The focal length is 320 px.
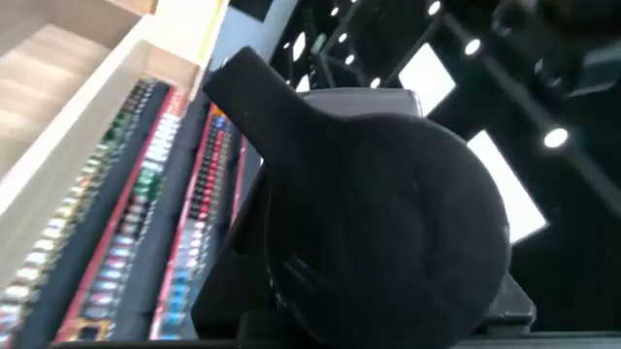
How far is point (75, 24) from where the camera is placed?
861 millimetres
